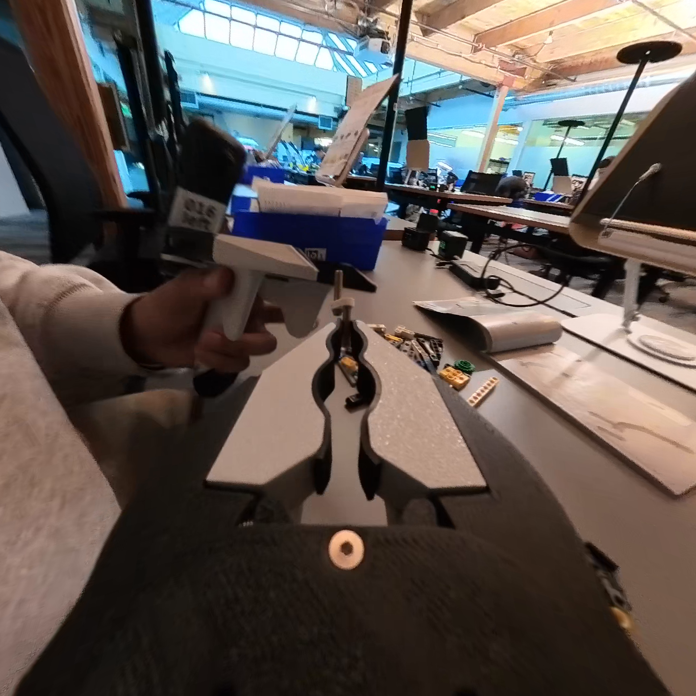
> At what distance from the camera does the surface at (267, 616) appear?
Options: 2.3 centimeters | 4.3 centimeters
4.3 centimeters
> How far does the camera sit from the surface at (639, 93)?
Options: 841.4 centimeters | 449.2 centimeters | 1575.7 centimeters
449.2 centimeters
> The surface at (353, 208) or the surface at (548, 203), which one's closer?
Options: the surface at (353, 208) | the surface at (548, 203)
the surface at (353, 208)
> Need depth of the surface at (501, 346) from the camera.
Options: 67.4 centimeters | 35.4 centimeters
35.4 centimeters
